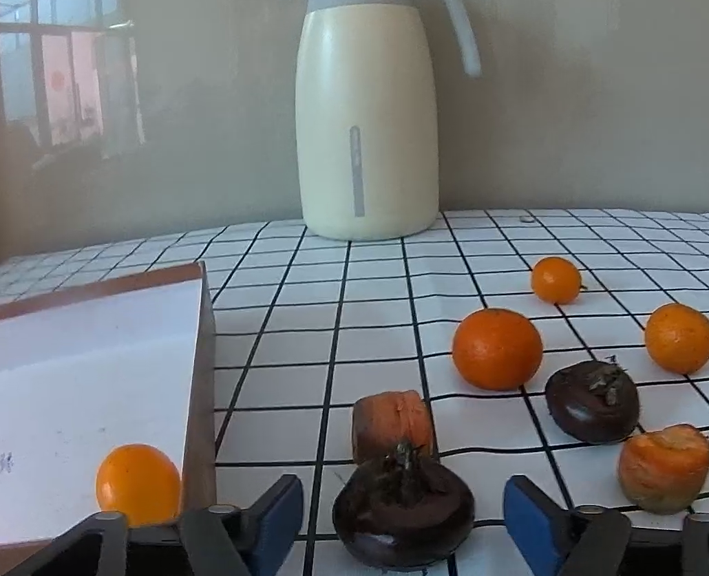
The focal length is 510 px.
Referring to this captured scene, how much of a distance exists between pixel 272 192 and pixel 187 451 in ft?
1.500

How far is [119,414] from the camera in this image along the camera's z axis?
234mm

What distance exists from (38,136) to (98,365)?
1.440ft

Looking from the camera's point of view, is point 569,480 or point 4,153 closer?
point 569,480

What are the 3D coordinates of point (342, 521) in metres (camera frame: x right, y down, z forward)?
(-0.005, 0.072, 0.147)

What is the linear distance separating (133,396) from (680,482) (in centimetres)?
25.3

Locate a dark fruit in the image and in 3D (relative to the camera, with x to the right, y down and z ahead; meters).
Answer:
(403, 521), at (0.014, 0.069, 0.141)

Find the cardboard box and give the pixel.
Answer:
(198, 382)

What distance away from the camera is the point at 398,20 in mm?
404

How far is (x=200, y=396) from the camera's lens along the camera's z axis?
0.651 feet

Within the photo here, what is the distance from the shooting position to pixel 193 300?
29.9 centimetres

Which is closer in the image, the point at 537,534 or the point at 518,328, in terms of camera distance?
the point at 537,534

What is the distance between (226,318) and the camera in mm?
337

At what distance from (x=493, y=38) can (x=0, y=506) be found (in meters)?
0.574

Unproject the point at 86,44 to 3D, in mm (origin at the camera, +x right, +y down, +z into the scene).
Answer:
(-324, -302, 508)

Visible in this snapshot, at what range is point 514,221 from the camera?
501 millimetres

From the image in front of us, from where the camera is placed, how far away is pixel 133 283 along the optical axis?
0.960 feet

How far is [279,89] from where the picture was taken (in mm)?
530

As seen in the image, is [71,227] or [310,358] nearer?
[310,358]
